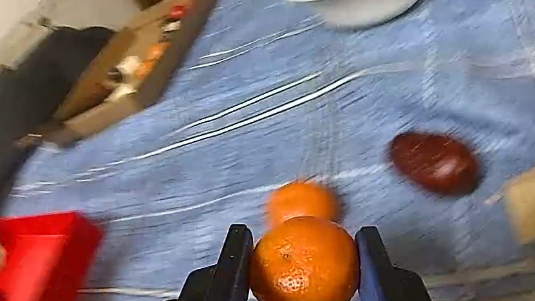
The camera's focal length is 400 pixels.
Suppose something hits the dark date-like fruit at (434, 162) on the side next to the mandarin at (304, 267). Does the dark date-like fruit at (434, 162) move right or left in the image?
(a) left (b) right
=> b
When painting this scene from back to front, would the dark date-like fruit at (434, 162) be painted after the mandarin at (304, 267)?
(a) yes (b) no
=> b
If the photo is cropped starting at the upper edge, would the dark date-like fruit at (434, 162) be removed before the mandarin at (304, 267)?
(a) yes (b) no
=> a
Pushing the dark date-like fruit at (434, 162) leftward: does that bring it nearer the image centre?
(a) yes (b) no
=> a
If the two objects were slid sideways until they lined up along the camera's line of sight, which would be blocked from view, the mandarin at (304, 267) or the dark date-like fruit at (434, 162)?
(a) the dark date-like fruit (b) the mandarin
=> a
